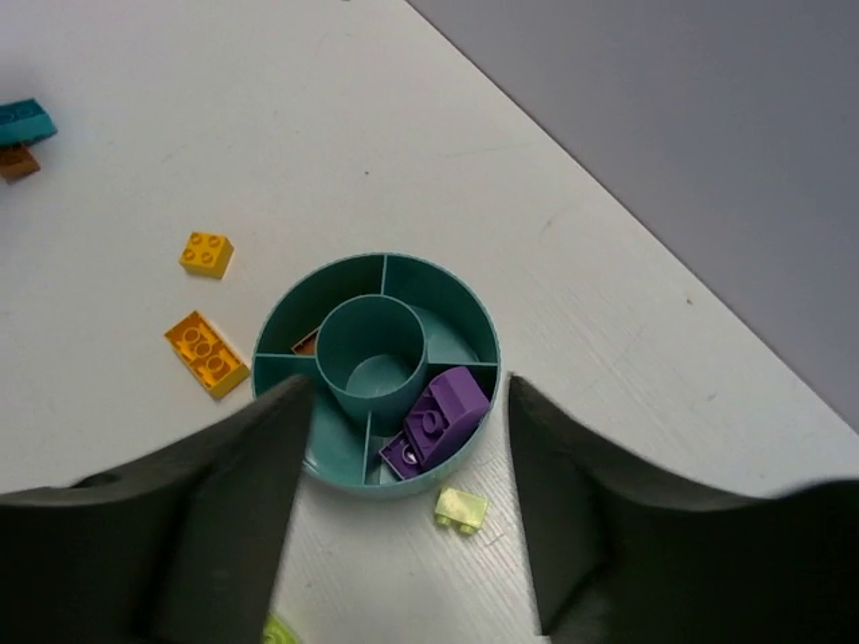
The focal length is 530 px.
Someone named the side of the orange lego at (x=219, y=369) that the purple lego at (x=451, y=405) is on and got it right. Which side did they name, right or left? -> right
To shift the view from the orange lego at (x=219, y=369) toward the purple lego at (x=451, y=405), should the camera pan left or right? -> right
